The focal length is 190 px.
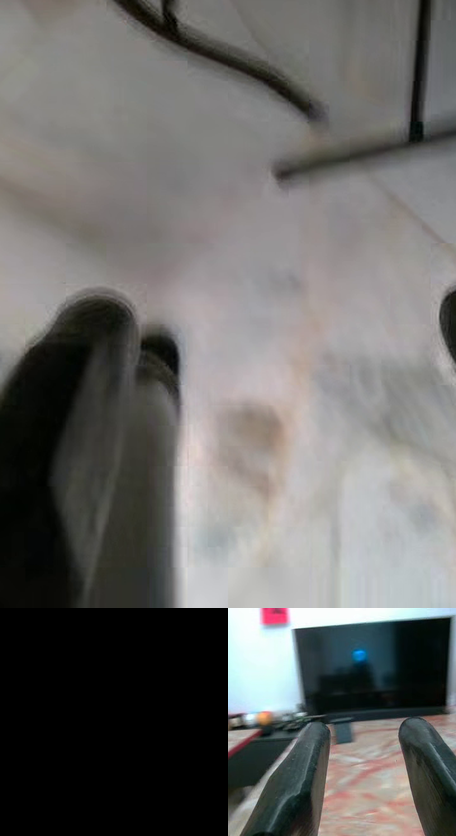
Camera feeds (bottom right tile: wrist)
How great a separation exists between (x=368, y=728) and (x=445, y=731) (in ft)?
0.926

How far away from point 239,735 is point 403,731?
36.26 inches

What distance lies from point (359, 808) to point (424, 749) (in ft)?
0.968

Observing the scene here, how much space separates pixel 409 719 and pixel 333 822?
0.265 m

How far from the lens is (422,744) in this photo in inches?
3.00

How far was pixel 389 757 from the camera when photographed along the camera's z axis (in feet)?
1.652

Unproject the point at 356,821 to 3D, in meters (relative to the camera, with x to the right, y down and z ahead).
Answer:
(0.022, 0.158, 0.306)

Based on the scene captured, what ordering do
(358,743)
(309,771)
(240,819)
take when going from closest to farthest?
(309,771) → (240,819) → (358,743)

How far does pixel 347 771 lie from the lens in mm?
459

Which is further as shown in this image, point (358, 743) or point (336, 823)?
point (358, 743)

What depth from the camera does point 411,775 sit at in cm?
9.4

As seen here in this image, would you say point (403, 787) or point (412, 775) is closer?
point (412, 775)

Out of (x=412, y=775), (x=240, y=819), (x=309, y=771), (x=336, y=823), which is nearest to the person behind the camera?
(x=309, y=771)

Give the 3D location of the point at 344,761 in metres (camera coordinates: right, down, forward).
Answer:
(0.008, 0.104, 0.507)

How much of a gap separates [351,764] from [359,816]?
7.19 inches

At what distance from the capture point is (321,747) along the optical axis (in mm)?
79

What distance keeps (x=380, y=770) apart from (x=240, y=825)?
290mm

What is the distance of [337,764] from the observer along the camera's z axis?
497 millimetres

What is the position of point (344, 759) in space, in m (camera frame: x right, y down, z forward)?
(0.007, 0.101, 0.523)

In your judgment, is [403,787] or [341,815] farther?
[403,787]

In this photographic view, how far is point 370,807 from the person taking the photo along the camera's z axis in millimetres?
332

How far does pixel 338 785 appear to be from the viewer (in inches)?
15.96

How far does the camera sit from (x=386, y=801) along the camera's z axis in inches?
13.49
